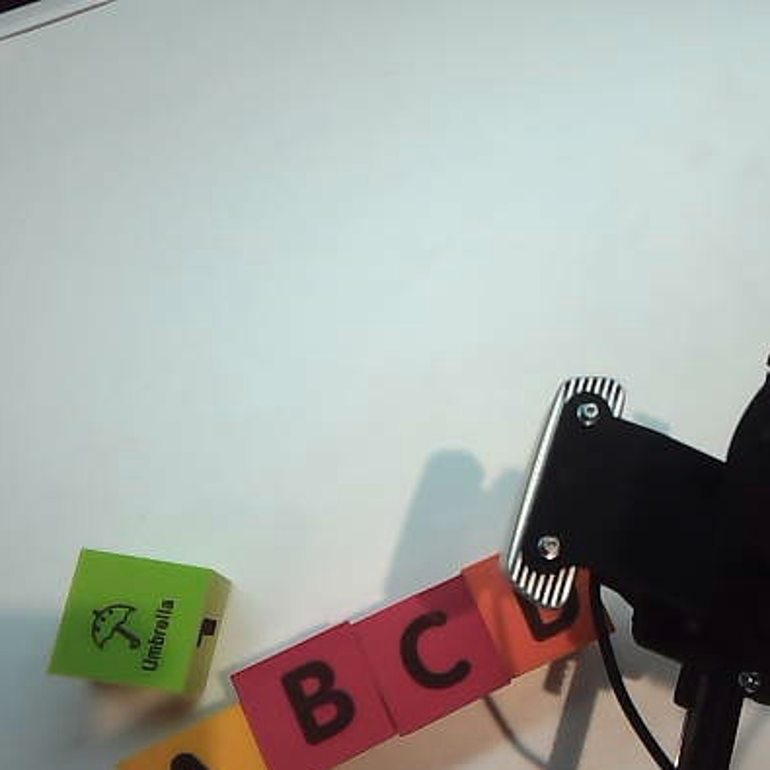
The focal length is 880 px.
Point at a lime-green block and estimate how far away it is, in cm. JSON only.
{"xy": [143, 620], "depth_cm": 35.6}
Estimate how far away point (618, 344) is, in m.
0.467
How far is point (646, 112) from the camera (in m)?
0.502
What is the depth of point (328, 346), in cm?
44.5
